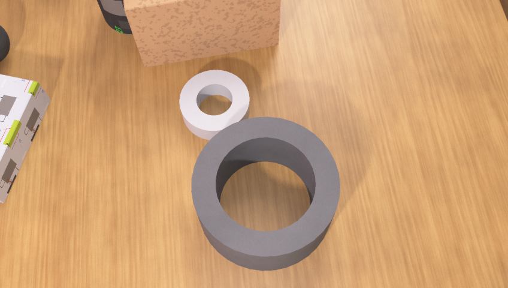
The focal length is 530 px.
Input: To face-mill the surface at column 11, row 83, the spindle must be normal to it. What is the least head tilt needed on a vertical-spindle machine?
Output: 0°.
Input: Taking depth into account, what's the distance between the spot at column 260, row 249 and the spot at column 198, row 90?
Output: 0.162m.
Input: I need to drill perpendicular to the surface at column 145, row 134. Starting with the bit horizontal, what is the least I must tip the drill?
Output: 90°.
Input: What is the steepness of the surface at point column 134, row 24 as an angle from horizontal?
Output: 90°.
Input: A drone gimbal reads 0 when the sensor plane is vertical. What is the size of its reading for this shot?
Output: 65°.
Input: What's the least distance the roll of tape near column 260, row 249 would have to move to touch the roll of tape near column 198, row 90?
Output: 0.012m.
